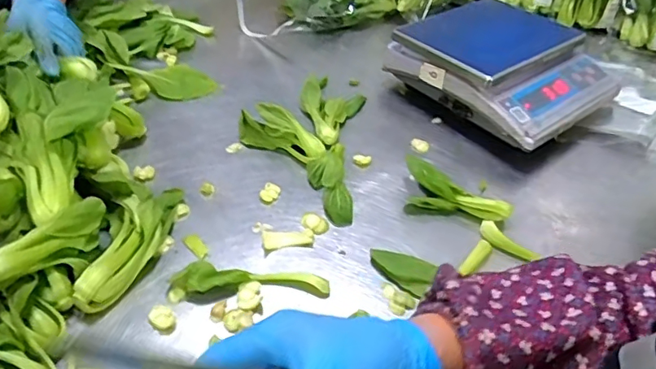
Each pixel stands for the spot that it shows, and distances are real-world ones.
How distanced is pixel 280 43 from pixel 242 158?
33.7 cm

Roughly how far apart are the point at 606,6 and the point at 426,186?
72.0 centimetres

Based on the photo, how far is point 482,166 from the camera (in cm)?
78.7

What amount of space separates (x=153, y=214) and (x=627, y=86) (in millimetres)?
835

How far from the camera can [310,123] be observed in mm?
849

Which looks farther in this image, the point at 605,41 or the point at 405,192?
the point at 605,41

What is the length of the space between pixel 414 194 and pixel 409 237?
8.7 centimetres

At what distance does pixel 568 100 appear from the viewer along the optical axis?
81.8cm

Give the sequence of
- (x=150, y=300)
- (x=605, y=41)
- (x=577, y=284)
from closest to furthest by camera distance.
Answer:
(x=577, y=284) < (x=150, y=300) < (x=605, y=41)

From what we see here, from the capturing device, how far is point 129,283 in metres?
0.588

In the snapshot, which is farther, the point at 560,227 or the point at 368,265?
the point at 560,227

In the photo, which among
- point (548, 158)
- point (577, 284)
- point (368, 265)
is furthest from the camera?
point (548, 158)

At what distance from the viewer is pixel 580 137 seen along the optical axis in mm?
835

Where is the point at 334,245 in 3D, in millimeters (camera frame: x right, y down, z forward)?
(9, 78, 654)

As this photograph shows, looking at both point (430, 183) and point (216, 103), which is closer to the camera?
point (430, 183)

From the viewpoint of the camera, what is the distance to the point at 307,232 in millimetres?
660

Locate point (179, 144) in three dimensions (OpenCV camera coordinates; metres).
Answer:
(-0.227, -0.061, 0.787)

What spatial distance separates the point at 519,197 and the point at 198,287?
454mm

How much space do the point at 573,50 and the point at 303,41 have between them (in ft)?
1.621

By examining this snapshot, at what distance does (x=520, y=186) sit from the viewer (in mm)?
749

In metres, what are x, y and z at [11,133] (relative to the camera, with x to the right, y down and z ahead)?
(-0.365, -0.059, 0.597)

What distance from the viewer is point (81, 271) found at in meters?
0.559

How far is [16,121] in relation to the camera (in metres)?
0.597
